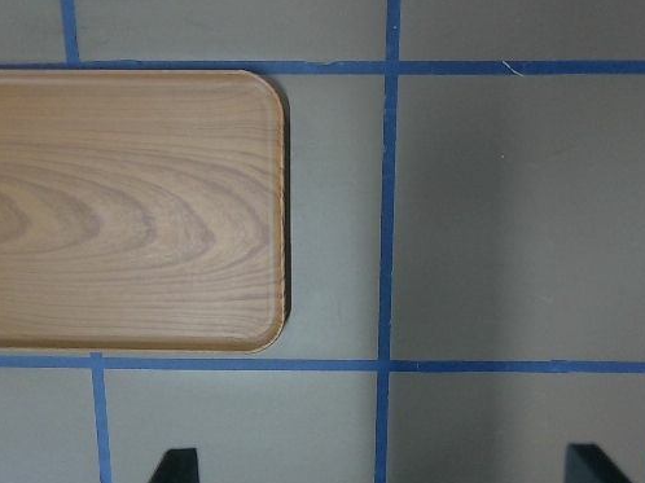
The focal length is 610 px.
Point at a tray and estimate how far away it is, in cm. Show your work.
Position in the image: (99, 207)
Opposite edges: (99, 71), (99, 347)
Apparent size = 347 - 71 = 276 px
Physical size ≈ 22.2 cm
Depth = focal length · physical size / apparent size = 610 · 22.2 / 276 = 49.1 cm
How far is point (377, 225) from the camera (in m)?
0.479
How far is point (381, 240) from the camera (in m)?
0.481
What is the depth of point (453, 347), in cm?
49.9
